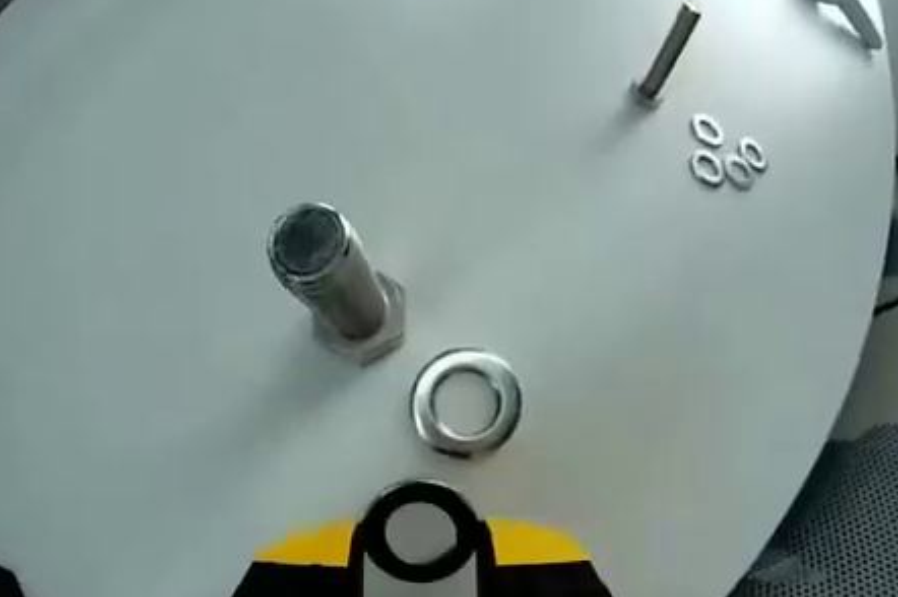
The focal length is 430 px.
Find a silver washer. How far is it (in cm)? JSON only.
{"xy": [490, 366], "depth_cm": 14.4}
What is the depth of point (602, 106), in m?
0.163
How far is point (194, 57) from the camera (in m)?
0.190
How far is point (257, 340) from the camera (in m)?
0.151
